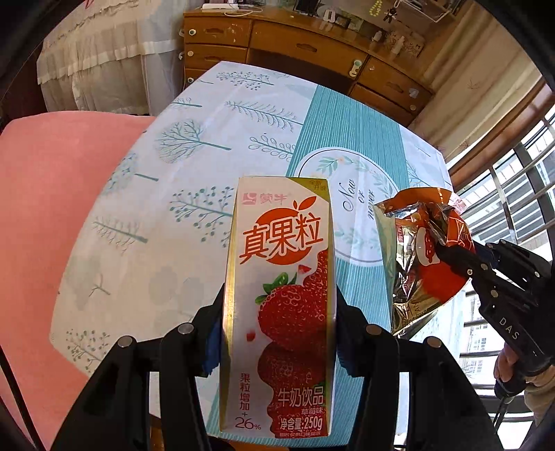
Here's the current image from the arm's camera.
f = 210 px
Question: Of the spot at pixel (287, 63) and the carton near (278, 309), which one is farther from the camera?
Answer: The spot at pixel (287, 63)

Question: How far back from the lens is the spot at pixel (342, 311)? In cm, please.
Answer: Around 8.9 cm

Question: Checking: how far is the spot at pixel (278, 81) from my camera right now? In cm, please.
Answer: Around 38.4 cm

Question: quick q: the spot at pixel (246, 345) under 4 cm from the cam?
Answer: No

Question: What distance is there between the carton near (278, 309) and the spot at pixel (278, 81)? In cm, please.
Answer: Around 47.3 cm

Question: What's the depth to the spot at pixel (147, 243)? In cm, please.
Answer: Around 21.6 cm

